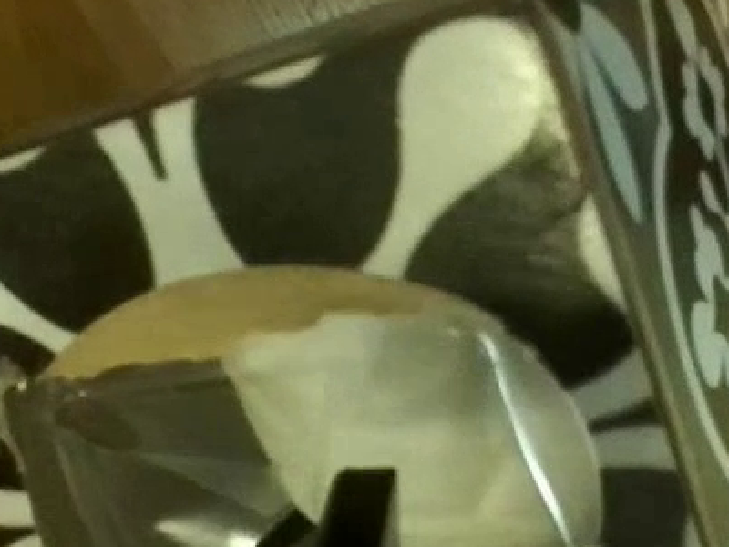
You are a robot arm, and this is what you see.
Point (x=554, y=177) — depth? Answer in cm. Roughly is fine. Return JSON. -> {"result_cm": 15}
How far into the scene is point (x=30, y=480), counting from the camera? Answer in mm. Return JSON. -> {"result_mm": 205}
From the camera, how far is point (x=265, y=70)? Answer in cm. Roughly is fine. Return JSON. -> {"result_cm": 17}
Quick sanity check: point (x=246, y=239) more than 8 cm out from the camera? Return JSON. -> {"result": true}
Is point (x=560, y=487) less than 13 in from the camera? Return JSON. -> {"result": true}
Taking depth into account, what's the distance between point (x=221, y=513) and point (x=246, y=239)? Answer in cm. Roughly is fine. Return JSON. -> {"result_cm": 5}
